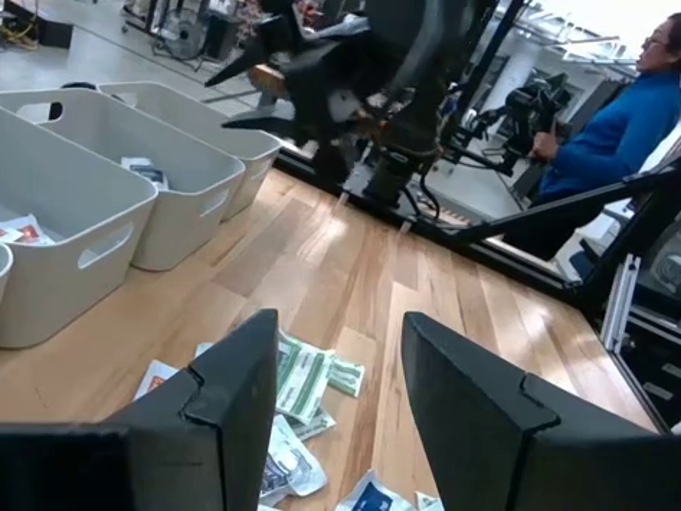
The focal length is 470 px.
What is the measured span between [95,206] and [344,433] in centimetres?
26.0

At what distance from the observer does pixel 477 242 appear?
80.4 centimetres

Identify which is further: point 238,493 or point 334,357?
point 334,357

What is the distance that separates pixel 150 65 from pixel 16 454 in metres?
4.575

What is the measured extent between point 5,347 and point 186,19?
465.2 centimetres

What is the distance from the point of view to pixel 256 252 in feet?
1.631

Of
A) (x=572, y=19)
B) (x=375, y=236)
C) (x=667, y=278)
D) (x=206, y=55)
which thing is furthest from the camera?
(x=206, y=55)

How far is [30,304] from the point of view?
0.254m

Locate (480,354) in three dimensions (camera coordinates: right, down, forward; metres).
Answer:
(0.024, 0.017, 0.083)

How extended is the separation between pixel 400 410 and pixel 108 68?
4.043 m

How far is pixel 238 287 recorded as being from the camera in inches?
16.82

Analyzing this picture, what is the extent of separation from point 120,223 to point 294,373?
16.6cm

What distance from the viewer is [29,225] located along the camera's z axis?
352 mm

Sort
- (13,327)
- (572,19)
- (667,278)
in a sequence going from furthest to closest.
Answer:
(572,19) → (667,278) → (13,327)

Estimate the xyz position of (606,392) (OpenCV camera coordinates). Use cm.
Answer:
(30.8, 15.9, 56.4)

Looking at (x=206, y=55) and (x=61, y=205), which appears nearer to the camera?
(x=61, y=205)

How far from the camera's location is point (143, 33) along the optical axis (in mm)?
4221

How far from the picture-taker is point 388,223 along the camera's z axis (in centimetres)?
76.5

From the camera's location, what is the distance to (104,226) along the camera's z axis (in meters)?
0.280

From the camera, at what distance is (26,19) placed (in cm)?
327.4

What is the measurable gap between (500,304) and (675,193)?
0.316m

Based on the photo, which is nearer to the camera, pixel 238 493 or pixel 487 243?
pixel 238 493

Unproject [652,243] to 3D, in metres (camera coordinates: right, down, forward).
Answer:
(0.472, -0.017, 0.744)
